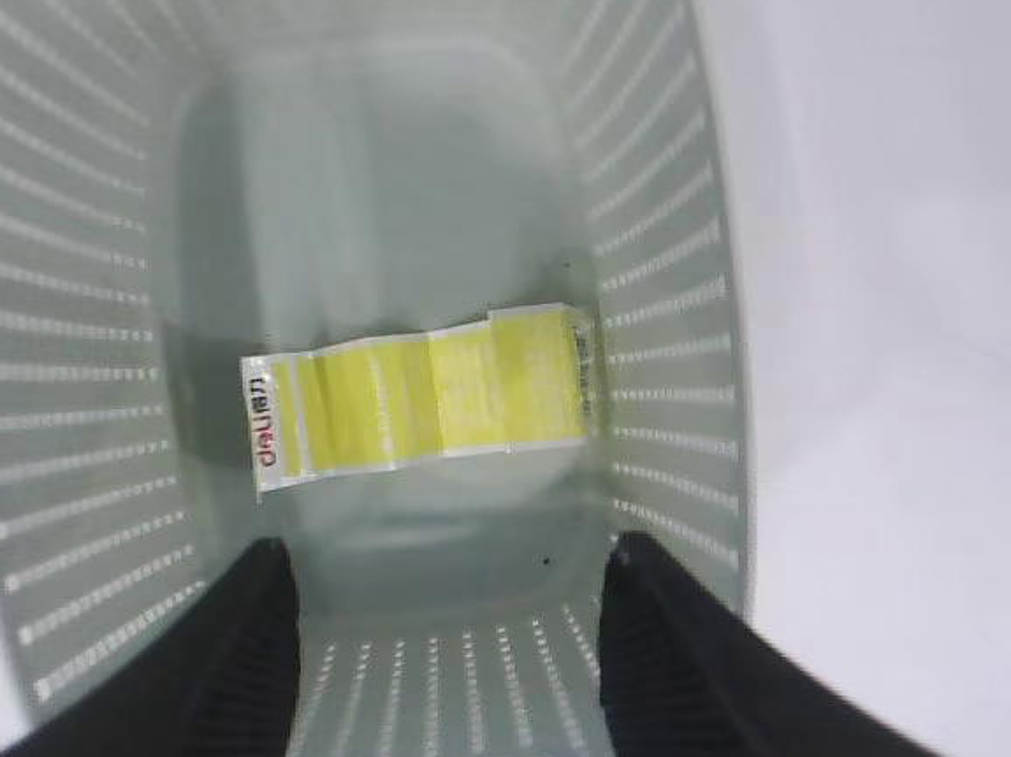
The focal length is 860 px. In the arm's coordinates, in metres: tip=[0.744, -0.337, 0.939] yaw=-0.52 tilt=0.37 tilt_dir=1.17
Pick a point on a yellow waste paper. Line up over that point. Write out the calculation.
Yellow waste paper: at (422, 406)
Spot straight below the gripper: (455, 439)
Offset right in the picture: about -0.010 m
Offset up in the picture: about 0.009 m
Picture right, in the arm's axes = (cos(yaw), sin(yaw)) = (cos(-0.52), sin(-0.52)) = (0.868, -0.497)
Picture up, in the arm's axes = (-sin(yaw), cos(yaw)) = (0.497, 0.868)
Move = offset right * picture right + offset up * picture up = -0.010 * (0.868, -0.497) + 0.009 * (0.497, 0.868) = (-0.004, 0.013) m
Goal = tip + move = (0.744, -0.337) + (-0.004, 0.013) = (0.740, -0.324) m
Distance to move = sqrt((-0.004)^2 + 0.013^2) = 0.014 m
Lined up before the move (within 0.02 m)? 0.014 < 0.02, so yes
